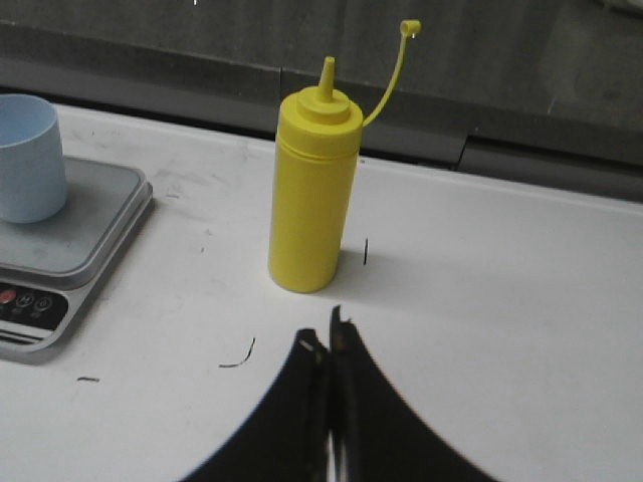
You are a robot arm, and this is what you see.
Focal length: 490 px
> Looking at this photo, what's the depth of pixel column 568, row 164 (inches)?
Around 23.3 in.
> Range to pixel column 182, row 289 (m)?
Estimated at 0.429 m.
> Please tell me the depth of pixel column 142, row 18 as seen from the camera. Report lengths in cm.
60.8 cm from the camera.
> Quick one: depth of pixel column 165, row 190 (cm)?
I'd say 52.5 cm.
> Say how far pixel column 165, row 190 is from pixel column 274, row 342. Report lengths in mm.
Estimated: 223 mm.
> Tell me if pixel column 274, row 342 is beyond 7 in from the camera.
yep
